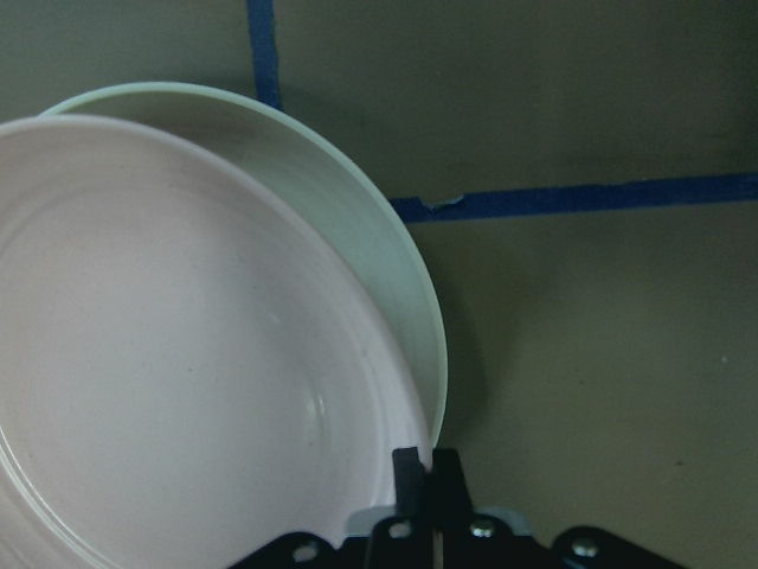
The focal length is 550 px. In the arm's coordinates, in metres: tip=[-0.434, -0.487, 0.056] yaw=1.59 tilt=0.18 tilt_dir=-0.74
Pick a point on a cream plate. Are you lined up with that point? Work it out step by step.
Cream plate: pixel (209, 400)
Where the gripper would land: (430, 411)
Offset right in the image ~ -0.080 m
Offset up in the image ~ 0.007 m
Image right, in the arm's axes = (cos(yaw), sin(yaw)) = (cos(1.59), sin(1.59)) = (-0.019, 1.000)
Image up, in the arm's axes = (-sin(yaw), cos(yaw)) = (-1.000, -0.019)
Move = offset right * image right + offset up * image up = -0.080 * (-0.019, 1.000) + 0.007 * (-1.000, -0.019) = (-0.005, -0.080) m
New position = tip + move = (-0.434, -0.487) + (-0.005, -0.080) = (-0.439, -0.567) m
Length of the move = sqrt((-0.005)**2 + (-0.080)**2) = 0.080 m
Lined up (within 0.02 m)? 0.080 >= 0.02, so no
